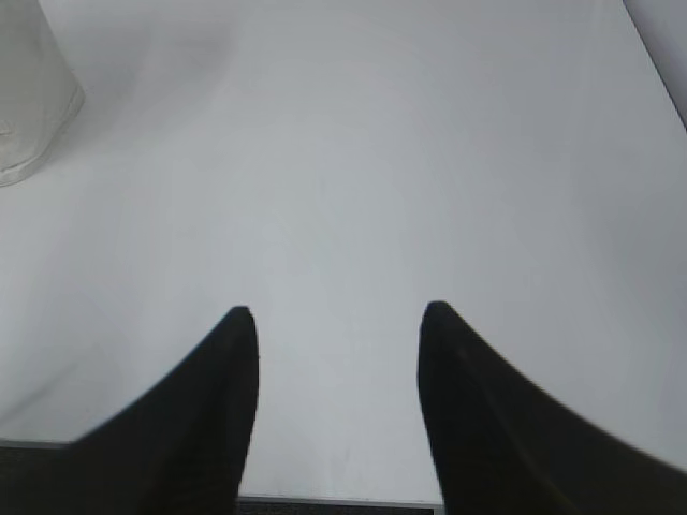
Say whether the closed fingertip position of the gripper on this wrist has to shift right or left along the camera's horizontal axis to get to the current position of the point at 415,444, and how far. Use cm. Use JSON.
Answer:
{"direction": "right", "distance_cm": 4.4}

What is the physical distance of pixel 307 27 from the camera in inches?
22.48

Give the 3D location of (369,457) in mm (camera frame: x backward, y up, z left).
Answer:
(-318, -132, -14)

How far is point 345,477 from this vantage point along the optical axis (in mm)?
311

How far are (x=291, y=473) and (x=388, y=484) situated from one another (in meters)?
0.06

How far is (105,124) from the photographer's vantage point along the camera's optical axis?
48.2cm

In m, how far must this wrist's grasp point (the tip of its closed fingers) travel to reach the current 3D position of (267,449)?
0.23

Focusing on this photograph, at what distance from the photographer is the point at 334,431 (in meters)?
0.33

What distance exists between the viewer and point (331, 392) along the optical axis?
0.34 m

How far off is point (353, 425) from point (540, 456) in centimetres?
28.0

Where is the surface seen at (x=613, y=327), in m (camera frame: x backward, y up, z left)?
(-0.369, -0.062, -0.186)

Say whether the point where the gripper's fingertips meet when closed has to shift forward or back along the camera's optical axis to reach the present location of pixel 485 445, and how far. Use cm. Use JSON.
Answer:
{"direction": "back", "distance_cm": 4.6}

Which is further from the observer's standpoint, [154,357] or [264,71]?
[264,71]

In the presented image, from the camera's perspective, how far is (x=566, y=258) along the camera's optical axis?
1.316 feet

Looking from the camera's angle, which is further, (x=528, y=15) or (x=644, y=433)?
(x=528, y=15)

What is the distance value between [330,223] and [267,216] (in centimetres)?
5.1

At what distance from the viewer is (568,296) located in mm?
382

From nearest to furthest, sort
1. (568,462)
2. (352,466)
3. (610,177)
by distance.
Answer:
(568,462) < (352,466) < (610,177)

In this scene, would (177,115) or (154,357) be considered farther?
(177,115)

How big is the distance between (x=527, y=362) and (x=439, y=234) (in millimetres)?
115

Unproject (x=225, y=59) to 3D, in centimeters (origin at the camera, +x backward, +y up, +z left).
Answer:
(-53.8, 18.2, 12.2)

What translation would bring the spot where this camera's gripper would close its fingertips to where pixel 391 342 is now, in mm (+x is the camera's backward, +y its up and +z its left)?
(-240, -46, -32)

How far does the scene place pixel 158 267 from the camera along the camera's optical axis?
1.293 feet

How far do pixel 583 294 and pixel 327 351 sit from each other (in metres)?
0.19

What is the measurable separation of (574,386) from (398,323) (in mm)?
120

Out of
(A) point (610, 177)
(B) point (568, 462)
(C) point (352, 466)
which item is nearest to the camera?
(B) point (568, 462)

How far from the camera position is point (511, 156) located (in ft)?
1.52
